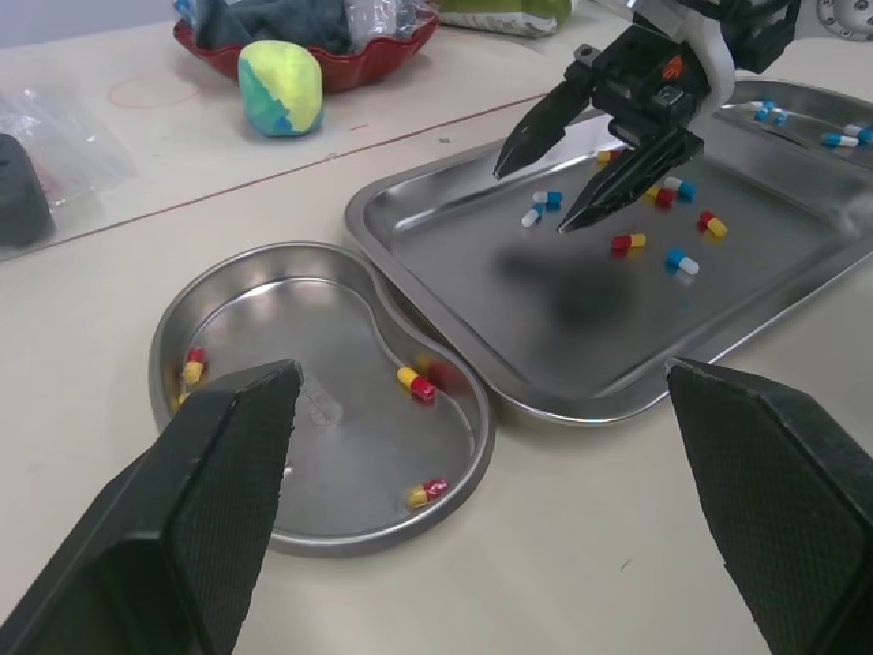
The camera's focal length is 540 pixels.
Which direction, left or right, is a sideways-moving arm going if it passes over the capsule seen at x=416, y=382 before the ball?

left

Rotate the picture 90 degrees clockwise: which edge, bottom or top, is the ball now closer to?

top

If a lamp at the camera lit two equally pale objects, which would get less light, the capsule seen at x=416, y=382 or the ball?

the ball

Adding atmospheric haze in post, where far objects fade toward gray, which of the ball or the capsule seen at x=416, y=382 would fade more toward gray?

the ball

